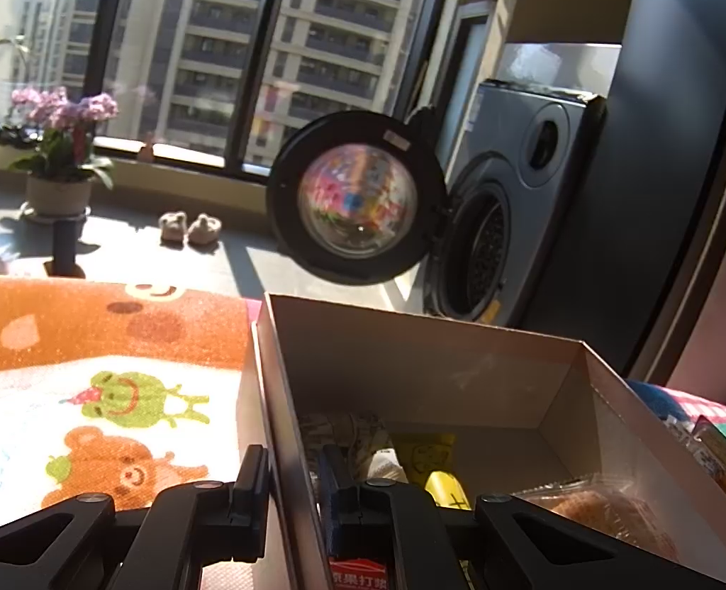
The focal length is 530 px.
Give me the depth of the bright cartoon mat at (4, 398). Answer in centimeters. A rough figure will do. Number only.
23

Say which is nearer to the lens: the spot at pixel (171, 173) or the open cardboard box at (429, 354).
open cardboard box at (429, 354)

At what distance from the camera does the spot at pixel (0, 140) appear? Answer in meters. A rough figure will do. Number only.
1.84

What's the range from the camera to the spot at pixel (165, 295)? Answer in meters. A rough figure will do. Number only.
0.35

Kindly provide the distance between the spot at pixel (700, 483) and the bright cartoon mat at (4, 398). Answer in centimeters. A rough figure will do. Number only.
36

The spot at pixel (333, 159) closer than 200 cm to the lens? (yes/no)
Yes.

